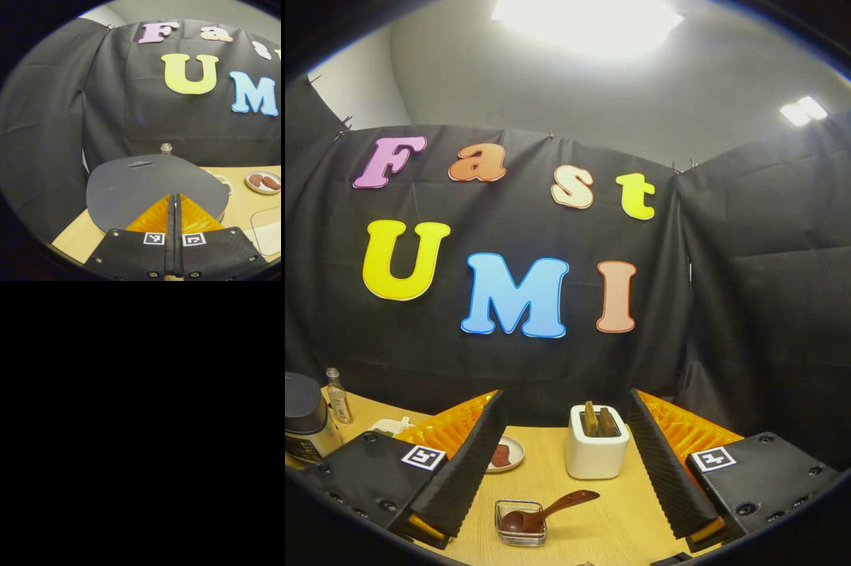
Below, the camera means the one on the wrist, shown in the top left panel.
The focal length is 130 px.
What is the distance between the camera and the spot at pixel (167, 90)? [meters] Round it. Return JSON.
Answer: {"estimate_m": 0.65}
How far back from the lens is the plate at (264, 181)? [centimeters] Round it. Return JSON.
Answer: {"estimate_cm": 34}
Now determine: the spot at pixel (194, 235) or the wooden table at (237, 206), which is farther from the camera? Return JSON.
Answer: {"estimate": "wooden table at (237, 206)"}
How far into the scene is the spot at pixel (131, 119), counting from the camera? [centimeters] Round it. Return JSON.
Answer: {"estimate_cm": 75}
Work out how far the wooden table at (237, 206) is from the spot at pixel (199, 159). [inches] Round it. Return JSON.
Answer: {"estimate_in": 17}
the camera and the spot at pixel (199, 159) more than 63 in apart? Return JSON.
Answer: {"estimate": false}
